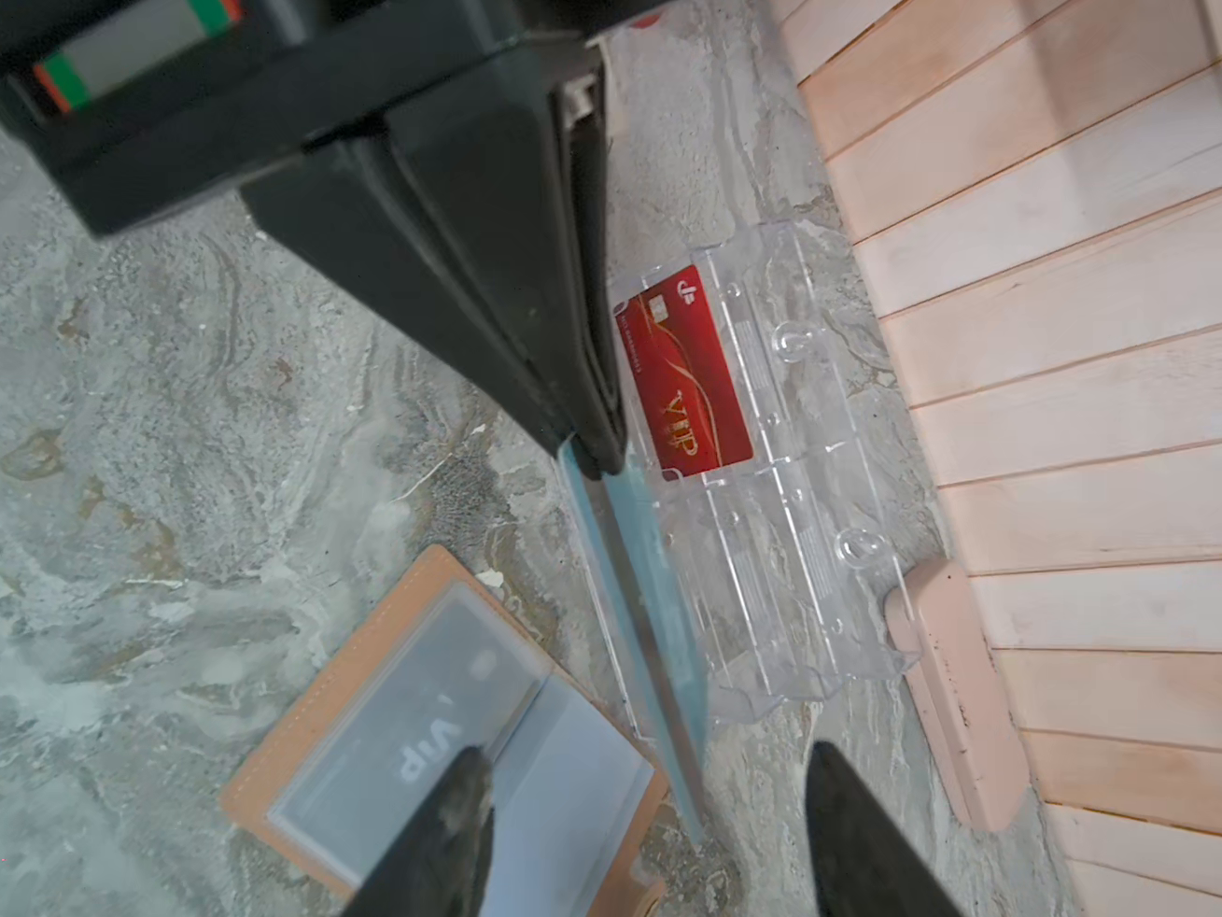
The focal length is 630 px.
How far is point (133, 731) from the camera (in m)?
0.20
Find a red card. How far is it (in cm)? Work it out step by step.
Pixel: (685, 387)
Endpoints: (654, 285), (711, 470)
Size in pixels = √((711 - 654)² + (470 - 285)²) = 194 px
Actual size ≈ 8.7 cm
Depth = focal length · actual size / size in pixels = 630 · 8.7 / 194 = 28.3 cm
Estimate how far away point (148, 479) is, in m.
0.21
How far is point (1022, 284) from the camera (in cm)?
46.7
